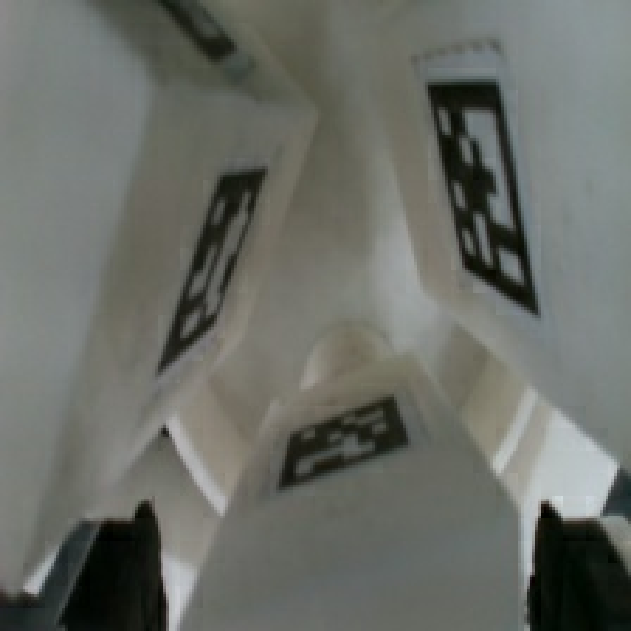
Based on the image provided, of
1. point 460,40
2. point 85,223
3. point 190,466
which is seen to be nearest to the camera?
point 85,223

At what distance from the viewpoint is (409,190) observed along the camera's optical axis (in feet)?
0.350

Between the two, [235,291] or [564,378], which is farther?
[235,291]

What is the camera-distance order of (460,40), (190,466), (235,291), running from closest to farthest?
(460,40) < (235,291) < (190,466)

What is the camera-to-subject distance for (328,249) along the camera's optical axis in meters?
0.127

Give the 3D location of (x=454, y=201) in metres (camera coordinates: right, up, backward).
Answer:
(0.025, 0.011, -0.082)

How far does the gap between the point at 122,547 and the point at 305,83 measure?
79mm

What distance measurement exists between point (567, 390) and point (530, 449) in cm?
6.1

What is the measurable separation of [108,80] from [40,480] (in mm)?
25

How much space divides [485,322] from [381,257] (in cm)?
4.7

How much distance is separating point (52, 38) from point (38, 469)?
25mm

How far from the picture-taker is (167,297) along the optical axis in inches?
2.41

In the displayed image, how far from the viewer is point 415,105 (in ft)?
0.300

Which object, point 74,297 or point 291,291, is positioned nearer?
point 74,297

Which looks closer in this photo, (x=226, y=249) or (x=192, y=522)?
(x=226, y=249)

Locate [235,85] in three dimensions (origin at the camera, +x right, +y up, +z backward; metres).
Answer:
(-0.012, 0.018, -0.063)

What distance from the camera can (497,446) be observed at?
12.0cm

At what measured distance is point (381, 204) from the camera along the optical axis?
0.124 meters

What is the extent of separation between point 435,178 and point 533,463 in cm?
5.6

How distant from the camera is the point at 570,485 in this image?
116 millimetres

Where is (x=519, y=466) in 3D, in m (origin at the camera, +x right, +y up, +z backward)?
(0.053, -0.023, -0.119)

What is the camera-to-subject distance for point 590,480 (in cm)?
11.5

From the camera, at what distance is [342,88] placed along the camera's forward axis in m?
0.120
